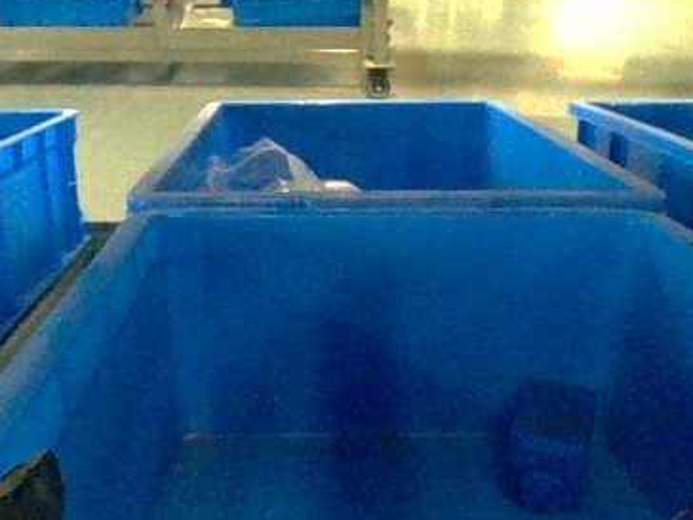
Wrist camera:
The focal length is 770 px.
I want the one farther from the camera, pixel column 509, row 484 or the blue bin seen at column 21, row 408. pixel column 509, row 484
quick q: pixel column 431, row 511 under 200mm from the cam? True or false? false
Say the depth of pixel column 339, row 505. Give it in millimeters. 444mm
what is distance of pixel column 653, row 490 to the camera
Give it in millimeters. 435mm
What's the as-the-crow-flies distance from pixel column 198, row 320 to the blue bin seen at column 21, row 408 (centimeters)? 24.5cm
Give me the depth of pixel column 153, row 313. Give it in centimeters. 44.1cm
